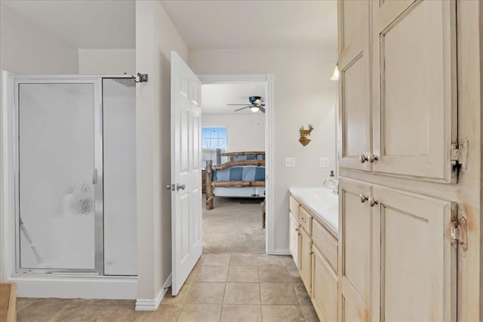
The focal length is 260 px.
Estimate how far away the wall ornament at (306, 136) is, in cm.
308.8
